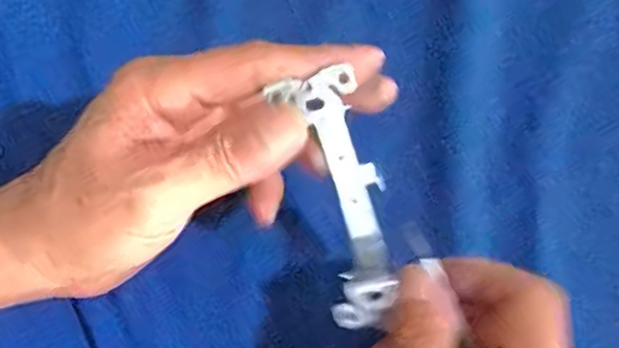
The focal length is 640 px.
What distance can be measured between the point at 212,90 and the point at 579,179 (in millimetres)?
187

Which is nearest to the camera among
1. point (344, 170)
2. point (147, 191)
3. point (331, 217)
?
point (147, 191)

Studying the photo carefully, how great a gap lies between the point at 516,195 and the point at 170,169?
0.571ft

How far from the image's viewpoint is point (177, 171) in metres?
0.217

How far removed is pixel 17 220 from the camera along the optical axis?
0.753 feet

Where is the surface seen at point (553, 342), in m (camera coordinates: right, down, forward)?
(0.082, 0.057, 0.214)

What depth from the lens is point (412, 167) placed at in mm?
315

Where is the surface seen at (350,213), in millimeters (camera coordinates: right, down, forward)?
(18, 17, 276)

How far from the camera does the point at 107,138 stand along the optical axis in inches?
8.78

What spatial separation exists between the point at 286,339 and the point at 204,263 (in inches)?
2.11

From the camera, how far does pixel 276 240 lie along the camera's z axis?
30.4cm

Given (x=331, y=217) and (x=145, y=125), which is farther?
(x=331, y=217)

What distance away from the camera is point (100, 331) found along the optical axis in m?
0.305

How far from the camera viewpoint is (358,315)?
0.259 meters

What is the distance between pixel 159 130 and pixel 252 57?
42 millimetres

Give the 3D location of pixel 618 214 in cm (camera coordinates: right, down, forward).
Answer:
(14.8, 1.9, 30.5)

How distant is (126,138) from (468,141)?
174 millimetres

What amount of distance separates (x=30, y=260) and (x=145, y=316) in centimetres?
8.6

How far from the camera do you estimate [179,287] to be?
1.005 ft

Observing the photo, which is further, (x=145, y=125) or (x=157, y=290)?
(x=157, y=290)

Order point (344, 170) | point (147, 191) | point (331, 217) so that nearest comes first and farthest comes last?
point (147, 191) → point (344, 170) → point (331, 217)

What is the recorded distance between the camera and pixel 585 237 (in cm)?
30.3
